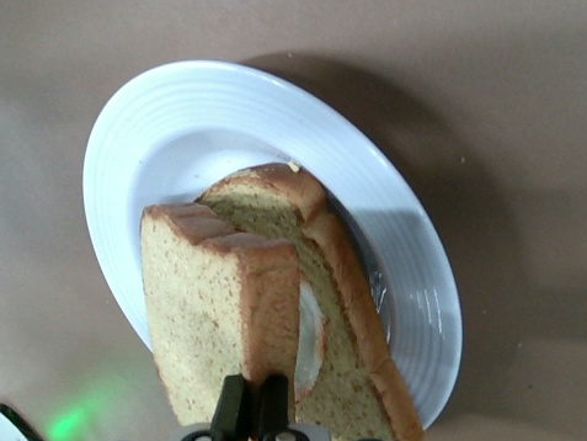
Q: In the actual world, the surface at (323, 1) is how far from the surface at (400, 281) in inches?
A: 4.5 inches
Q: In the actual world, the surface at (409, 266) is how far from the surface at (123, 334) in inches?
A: 11.2 inches
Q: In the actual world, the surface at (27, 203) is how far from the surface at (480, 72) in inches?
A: 13.7 inches
